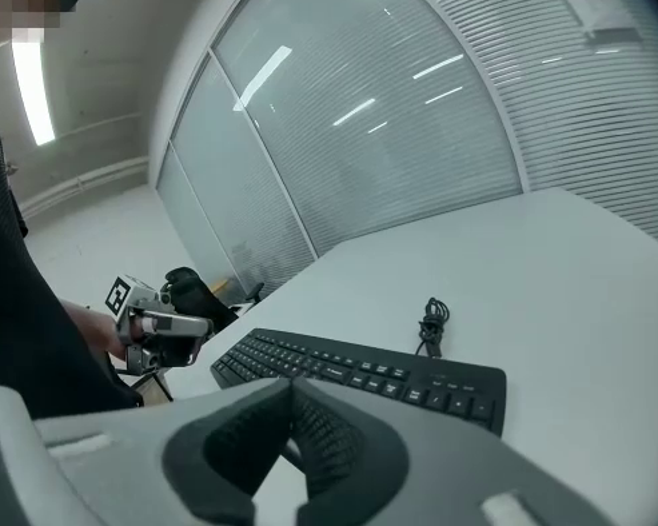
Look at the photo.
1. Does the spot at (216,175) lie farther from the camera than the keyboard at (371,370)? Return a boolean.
true
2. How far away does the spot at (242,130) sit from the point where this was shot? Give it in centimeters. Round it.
110
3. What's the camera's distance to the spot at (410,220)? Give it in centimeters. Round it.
90
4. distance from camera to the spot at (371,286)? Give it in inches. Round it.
18
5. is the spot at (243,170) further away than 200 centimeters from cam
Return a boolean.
false
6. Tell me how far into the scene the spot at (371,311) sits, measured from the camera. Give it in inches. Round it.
14
